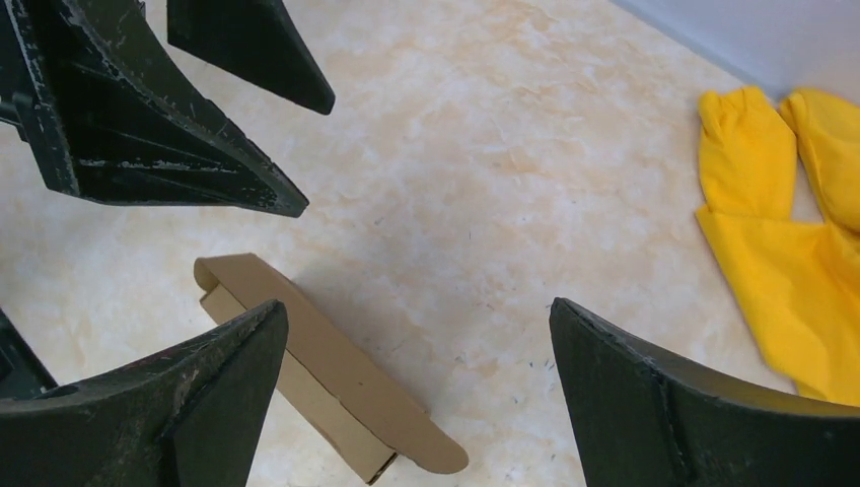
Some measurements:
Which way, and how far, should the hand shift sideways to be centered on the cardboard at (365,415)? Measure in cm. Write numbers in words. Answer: Three centimetres left.
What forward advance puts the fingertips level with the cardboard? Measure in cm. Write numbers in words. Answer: One centimetre.
